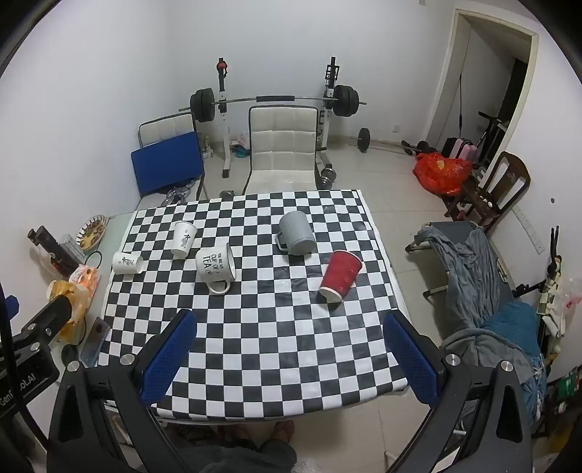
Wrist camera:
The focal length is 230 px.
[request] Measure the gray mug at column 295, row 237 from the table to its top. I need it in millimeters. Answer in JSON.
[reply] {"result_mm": 81}
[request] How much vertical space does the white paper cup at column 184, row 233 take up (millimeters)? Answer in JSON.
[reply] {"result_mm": 69}
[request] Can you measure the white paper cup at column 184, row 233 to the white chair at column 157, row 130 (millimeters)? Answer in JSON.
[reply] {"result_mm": 1036}
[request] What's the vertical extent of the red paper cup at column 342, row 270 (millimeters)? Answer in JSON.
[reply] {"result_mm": 77}
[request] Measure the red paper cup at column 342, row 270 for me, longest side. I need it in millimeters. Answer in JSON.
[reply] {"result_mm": 133}
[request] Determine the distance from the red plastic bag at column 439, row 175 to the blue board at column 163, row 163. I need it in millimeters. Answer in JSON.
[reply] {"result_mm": 2418}
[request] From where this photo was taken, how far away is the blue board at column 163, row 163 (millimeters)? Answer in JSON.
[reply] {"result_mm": 1185}
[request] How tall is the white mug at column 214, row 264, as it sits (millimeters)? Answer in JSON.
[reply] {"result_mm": 95}
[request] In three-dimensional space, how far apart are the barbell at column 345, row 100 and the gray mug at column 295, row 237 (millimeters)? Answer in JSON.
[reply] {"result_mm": 1727}
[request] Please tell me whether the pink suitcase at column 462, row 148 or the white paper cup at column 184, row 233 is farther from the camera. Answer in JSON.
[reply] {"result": "pink suitcase"}
